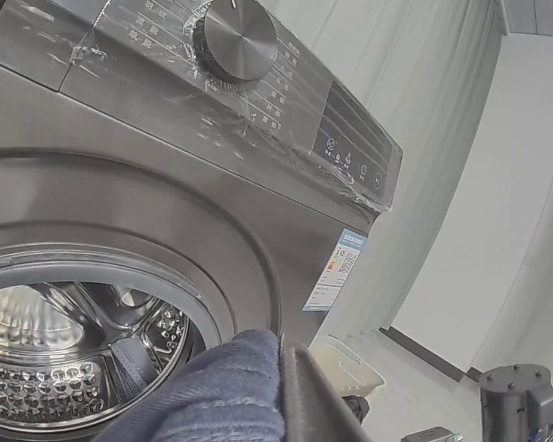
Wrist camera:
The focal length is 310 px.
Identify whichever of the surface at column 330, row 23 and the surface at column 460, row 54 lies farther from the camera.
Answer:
the surface at column 460, row 54
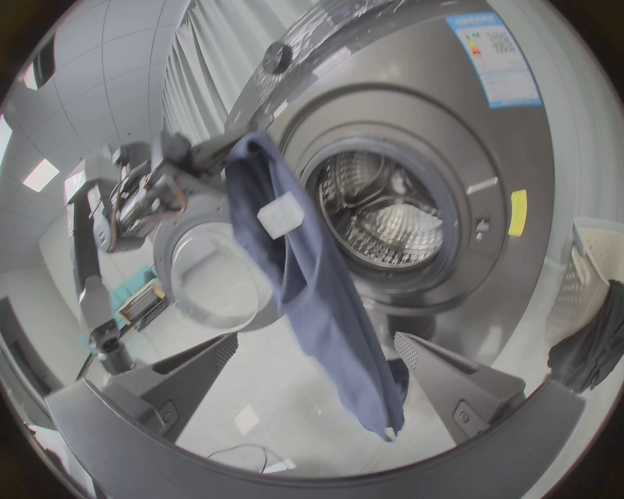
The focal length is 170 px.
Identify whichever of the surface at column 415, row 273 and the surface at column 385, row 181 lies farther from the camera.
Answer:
the surface at column 385, row 181
